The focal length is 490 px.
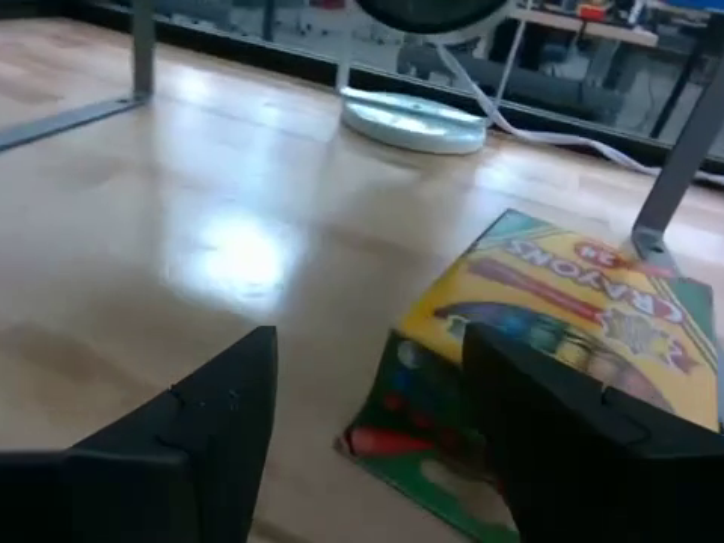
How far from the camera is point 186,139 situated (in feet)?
0.894

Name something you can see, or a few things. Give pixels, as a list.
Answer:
- green-and-yellow crayon box [564,308]

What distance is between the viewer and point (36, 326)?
0.138 meters

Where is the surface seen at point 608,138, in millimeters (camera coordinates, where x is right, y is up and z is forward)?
(188, 102, 384)

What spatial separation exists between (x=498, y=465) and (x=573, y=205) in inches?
9.02

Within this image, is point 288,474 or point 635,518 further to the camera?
point 288,474

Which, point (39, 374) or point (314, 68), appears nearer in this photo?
point (39, 374)

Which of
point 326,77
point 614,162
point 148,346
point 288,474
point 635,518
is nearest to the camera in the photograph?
point 635,518

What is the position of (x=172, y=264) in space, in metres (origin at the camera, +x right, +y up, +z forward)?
(-0.068, 0.002, 0.173)

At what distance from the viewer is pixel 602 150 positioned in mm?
374

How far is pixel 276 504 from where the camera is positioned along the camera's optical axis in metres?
0.106

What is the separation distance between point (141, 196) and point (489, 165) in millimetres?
215

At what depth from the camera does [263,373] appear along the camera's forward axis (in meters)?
0.087

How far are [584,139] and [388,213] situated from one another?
22.2 cm

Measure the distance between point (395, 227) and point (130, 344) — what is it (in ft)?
0.422

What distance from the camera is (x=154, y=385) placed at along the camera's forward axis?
128 millimetres

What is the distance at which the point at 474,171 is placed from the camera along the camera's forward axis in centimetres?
30.9

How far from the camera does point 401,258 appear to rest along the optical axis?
0.205 meters
